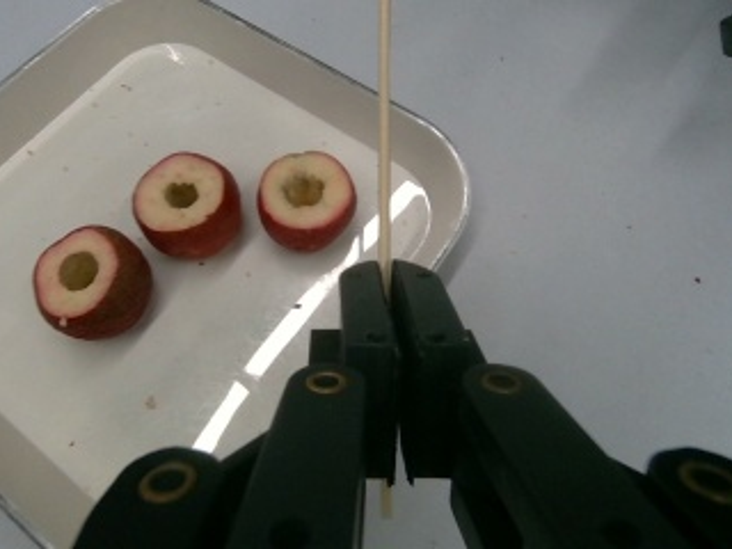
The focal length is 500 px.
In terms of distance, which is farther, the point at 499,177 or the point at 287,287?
the point at 499,177

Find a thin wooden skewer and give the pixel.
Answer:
[383,113]

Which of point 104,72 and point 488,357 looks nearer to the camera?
point 488,357

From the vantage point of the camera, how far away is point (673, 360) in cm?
15.0

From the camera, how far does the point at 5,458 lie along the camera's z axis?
0.12 metres

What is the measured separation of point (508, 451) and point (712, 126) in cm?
17.9

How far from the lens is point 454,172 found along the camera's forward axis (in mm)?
152

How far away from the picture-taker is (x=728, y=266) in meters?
0.16

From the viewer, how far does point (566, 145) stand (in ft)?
0.58

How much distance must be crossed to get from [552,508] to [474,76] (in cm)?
17.0

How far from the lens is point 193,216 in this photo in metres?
0.14

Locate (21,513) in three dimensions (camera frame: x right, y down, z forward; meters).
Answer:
(-0.080, 0.056, 0.109)

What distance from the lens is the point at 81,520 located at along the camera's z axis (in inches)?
4.71

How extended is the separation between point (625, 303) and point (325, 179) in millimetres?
98

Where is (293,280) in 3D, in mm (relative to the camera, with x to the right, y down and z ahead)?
(-22, 2, 151)

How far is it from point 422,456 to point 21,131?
171 millimetres

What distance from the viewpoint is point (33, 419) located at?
0.434ft

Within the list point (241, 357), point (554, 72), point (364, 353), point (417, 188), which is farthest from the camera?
point (554, 72)
